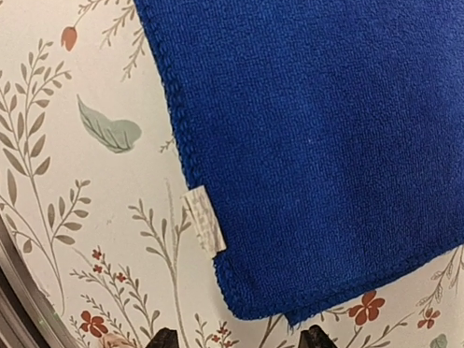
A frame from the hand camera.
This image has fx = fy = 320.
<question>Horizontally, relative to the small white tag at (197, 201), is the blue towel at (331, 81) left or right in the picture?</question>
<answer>right</answer>
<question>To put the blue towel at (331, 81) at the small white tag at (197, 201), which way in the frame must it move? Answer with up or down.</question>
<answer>down</answer>
